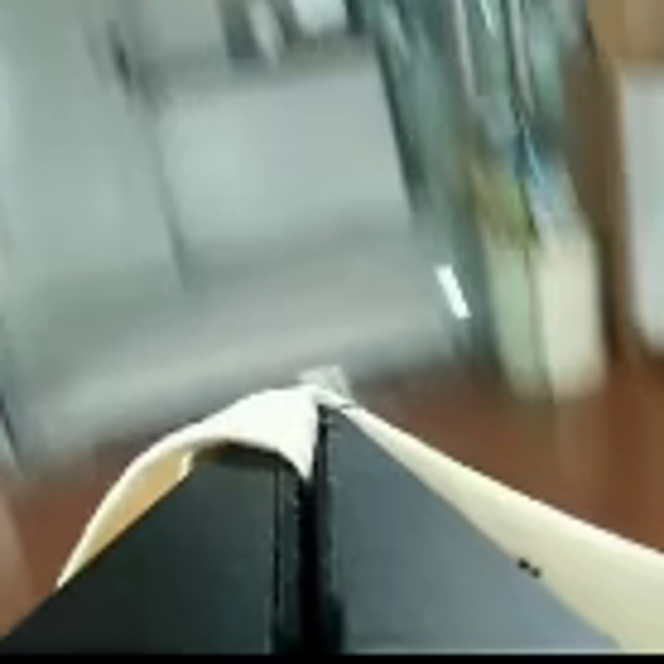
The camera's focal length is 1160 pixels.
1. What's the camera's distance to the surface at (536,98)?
7.0 feet
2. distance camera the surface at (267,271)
7.0 feet
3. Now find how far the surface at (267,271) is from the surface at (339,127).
1.0 feet
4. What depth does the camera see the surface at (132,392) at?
6.9 feet
